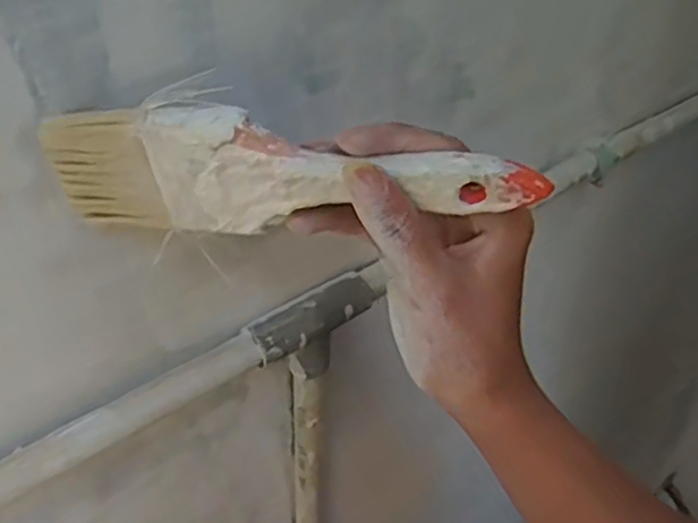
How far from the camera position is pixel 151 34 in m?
0.312

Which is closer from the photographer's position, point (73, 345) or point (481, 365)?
point (481, 365)

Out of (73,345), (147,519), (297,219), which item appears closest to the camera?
(297,219)

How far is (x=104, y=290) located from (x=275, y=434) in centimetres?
21.4

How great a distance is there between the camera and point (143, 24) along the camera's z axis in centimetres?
30.7

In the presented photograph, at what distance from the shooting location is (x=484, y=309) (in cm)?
29.4

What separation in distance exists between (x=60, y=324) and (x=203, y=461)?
0.588 feet

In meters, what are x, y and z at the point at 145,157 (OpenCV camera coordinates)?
(-0.088, -0.045, 0.305)

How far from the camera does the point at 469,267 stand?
0.297m

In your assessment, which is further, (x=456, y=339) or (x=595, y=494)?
(x=595, y=494)

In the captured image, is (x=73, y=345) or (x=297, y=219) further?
(x=73, y=345)

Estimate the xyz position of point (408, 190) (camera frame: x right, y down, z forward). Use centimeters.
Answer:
(2.4, -2.9, 28.8)

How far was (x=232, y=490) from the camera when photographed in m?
0.544

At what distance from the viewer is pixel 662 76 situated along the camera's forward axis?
1.938ft

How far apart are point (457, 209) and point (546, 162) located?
0.310 meters

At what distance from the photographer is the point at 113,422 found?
390mm

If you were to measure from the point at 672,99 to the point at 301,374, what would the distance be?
40.5cm

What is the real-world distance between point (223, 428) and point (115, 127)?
0.851 feet

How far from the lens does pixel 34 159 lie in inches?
12.07

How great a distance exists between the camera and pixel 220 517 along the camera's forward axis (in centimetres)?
55.1

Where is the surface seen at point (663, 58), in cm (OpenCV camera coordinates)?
(25.9, -16.7, 58.0)

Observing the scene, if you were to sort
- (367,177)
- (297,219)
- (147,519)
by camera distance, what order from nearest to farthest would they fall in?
(367,177), (297,219), (147,519)

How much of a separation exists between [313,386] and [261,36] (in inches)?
9.47
